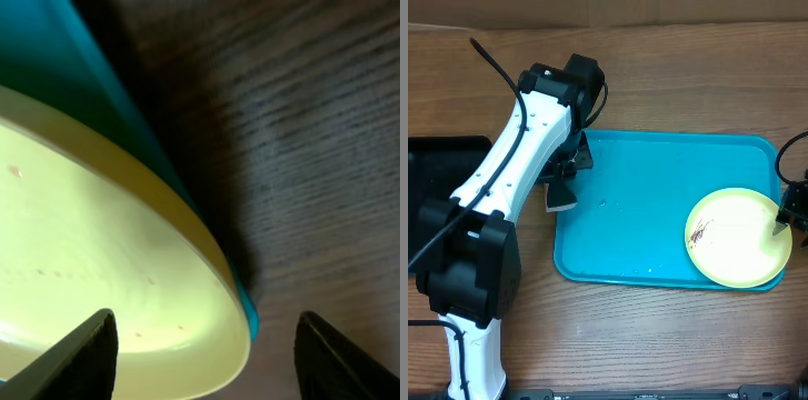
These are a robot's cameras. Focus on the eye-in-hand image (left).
**What two moves in the plane at right angles to the fingers would put the TCP in line with the plate near [19, 223]?**
left by 67mm and up by 9mm

**How far forward, along the gripper's axis, is the plate near [19, 223] from the tips of the jaws?**
approximately 42mm

